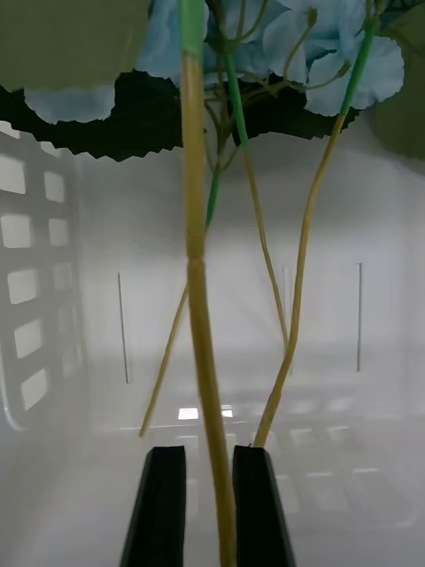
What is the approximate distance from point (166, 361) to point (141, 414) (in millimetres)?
40

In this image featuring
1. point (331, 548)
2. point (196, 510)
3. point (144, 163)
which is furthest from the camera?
point (144, 163)

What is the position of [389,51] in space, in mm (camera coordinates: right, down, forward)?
(85, -110, 163)

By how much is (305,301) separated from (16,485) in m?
0.185

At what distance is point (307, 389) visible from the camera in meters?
0.239

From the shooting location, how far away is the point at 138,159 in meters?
0.217

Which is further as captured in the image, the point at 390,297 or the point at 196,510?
the point at 390,297

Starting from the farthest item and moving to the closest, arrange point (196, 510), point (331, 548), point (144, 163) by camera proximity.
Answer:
point (144, 163), point (196, 510), point (331, 548)

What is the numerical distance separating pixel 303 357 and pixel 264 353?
2.7 cm

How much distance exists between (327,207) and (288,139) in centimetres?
5.0

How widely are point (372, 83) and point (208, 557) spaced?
233mm

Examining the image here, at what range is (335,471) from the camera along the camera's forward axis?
19.4cm

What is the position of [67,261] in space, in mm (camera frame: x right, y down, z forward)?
(-88, -14, 213)

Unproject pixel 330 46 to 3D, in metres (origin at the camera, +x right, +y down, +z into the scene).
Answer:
(0.058, -0.114, 0.165)

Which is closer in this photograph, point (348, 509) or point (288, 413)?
point (348, 509)

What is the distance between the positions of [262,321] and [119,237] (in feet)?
0.358

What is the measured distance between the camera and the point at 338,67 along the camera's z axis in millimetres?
169

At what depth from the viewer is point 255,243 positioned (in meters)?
0.227

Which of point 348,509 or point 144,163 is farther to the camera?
point 144,163

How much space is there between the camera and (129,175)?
0.219 metres

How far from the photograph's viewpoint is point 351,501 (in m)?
0.173

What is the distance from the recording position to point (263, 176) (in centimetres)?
22.1

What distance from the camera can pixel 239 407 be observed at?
0.237 m
